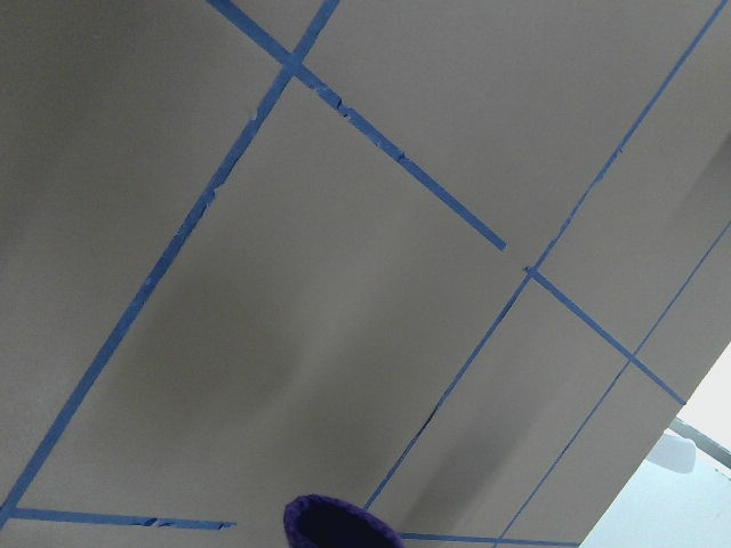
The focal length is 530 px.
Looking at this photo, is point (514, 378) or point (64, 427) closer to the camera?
point (64, 427)

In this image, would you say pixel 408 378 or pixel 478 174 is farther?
pixel 408 378

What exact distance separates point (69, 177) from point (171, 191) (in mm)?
63

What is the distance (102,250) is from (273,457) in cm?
28.0

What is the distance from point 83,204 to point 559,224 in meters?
0.503

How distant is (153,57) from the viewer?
1.064 ft

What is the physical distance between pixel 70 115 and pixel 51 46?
1.51 inches

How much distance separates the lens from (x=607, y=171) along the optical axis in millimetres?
637

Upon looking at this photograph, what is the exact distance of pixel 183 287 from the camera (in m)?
0.400

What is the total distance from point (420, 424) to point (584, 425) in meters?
0.434

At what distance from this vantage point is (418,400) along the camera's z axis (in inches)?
24.78

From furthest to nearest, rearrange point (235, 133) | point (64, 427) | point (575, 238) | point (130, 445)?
point (575, 238) > point (130, 445) > point (64, 427) > point (235, 133)

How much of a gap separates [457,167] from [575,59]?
0.542ft

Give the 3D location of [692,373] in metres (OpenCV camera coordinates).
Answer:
(0.702, 0.208, 1.139)

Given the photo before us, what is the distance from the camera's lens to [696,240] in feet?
2.807

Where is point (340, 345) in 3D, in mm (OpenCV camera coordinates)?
(-25, 67, 519)

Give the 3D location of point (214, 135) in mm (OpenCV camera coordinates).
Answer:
(-104, -97, 365)

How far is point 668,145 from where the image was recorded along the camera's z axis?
687 millimetres

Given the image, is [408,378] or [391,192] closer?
[391,192]

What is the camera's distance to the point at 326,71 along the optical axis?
15.30 inches

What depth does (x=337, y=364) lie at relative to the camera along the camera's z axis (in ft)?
1.733

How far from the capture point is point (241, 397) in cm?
47.9

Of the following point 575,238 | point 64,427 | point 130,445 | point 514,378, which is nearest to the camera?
point 64,427
